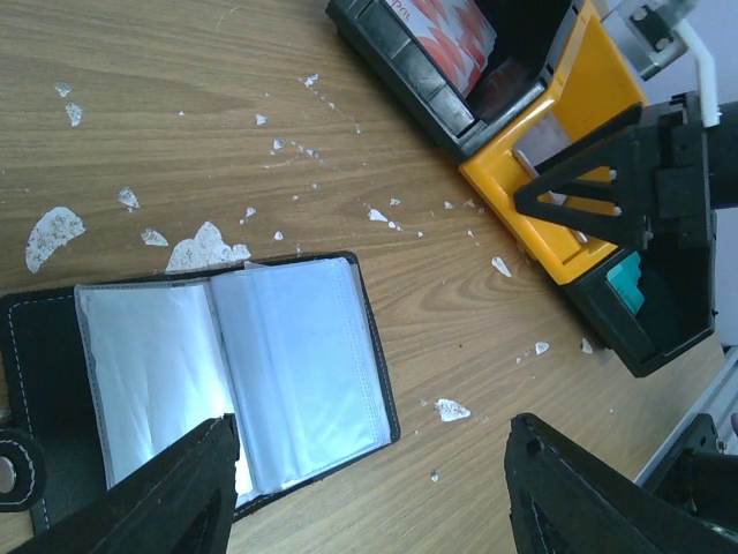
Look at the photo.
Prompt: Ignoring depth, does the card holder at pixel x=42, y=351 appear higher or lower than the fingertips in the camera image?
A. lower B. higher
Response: B. higher

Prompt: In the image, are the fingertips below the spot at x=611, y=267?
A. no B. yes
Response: B. yes

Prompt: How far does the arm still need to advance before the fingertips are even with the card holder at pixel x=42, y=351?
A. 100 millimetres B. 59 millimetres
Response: B. 59 millimetres

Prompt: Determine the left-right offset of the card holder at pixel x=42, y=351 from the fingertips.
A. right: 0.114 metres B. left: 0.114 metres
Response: B. left: 0.114 metres

